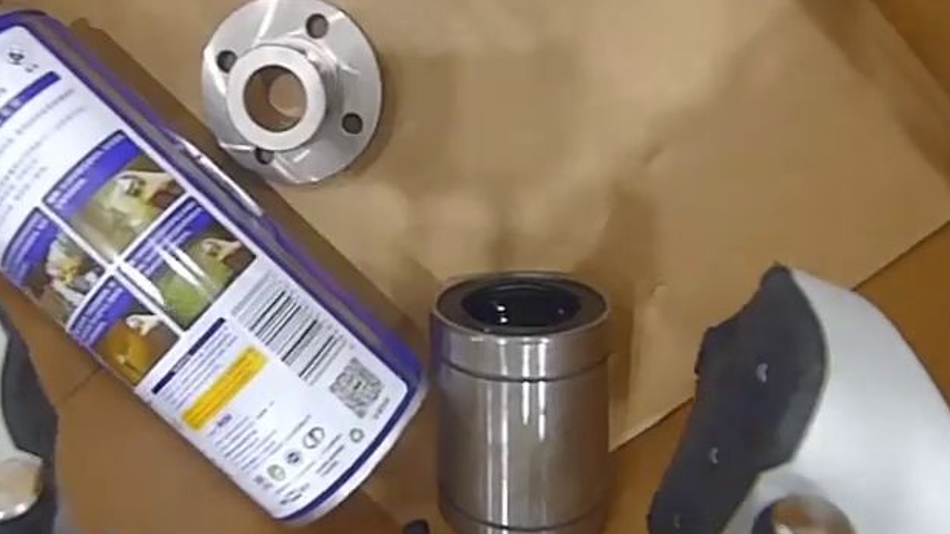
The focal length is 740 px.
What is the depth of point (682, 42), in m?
0.20
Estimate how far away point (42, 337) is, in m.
0.21
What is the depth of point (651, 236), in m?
0.22
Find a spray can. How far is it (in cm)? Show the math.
Pixel: (3, 125)
Endpoints: (40, 303), (185, 141)
Apparent size = √((185 - 40)² + (303 - 141)²) = 217 px
Actual size ≈ 5.9 cm
Depth = focal length · actual size / apparent size = 740 · 5.9 / 217 = 20.1 cm
